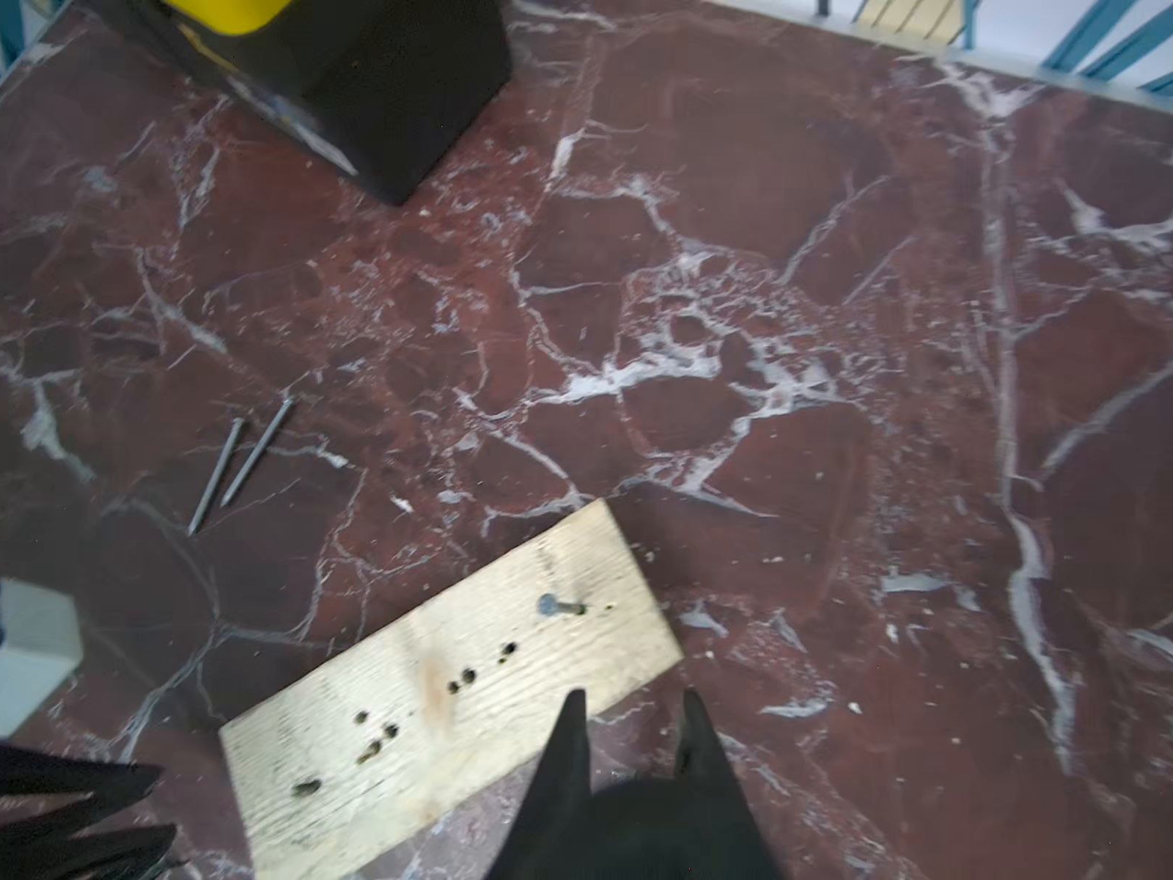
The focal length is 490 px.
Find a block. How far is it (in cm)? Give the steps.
Position in the image: (457, 702)
Endpoints: (244, 827), (646, 580)
Apparent size = √((646 − 244)² + (827 − 580)²) = 472 px
Physical size ≈ 20.3 cm
Depth = focal length × physical size / apparent size = 490 × 20.3 / 472 = 21.1 cm
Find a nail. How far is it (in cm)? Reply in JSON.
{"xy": [555, 608], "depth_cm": 23.1}
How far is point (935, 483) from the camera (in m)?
0.275
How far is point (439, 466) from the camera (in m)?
0.294
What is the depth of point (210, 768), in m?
0.259
